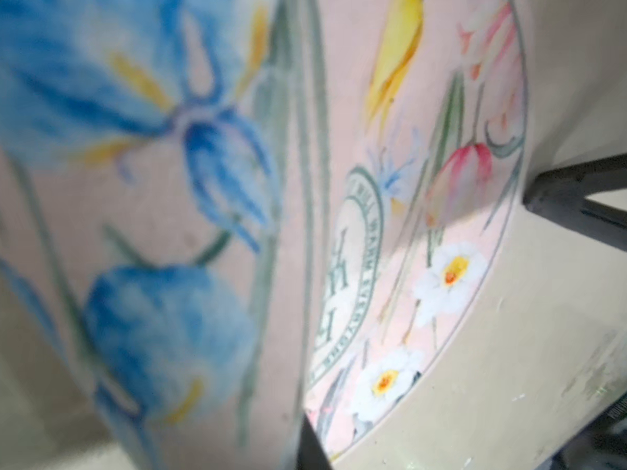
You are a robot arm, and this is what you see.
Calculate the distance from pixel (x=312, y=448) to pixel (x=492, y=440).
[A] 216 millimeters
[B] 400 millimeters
[A]
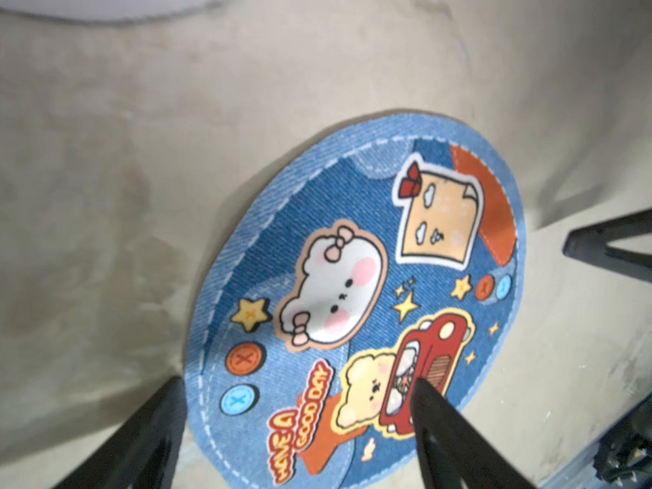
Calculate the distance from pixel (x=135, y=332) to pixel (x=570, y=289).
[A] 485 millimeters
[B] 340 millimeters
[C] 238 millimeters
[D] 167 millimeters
[C]
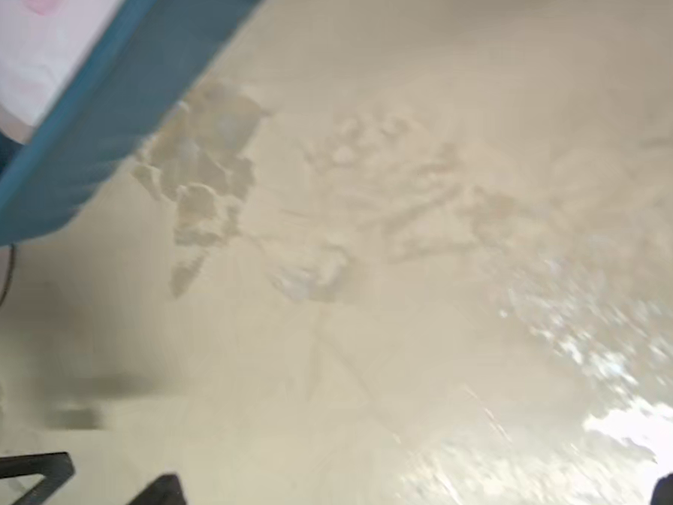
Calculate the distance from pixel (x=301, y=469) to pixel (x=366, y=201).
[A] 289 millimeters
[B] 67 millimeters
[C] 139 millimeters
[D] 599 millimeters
[C]
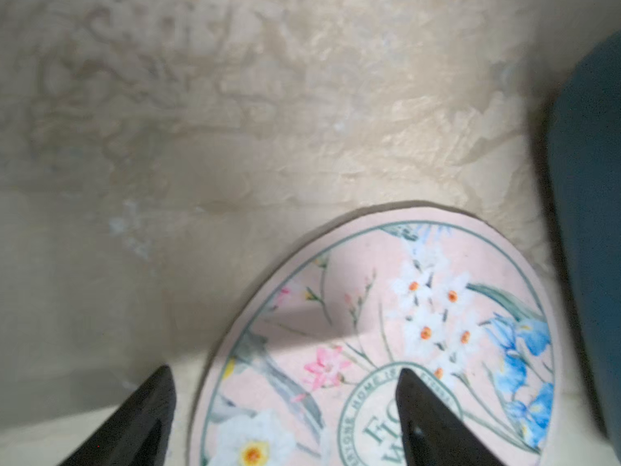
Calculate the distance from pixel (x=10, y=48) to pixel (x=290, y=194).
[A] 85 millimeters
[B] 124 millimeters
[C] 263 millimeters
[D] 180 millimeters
[A]
